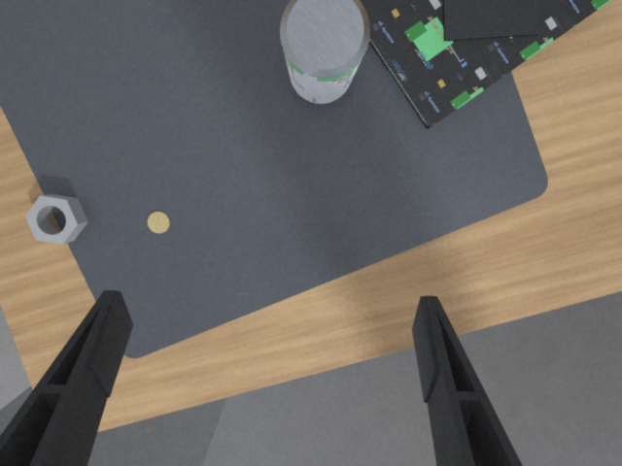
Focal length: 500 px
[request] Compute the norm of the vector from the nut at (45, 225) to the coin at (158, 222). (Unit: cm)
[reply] 9.6
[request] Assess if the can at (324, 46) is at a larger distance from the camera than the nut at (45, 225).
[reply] No
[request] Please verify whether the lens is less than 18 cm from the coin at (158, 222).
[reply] No
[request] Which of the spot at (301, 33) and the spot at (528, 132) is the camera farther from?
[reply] spot at (528, 132)
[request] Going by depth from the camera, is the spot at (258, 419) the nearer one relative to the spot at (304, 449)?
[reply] No
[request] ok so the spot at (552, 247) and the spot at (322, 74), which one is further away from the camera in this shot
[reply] spot at (552, 247)
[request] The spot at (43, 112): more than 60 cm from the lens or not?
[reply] No
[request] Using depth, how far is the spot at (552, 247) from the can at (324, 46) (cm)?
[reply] 28.5
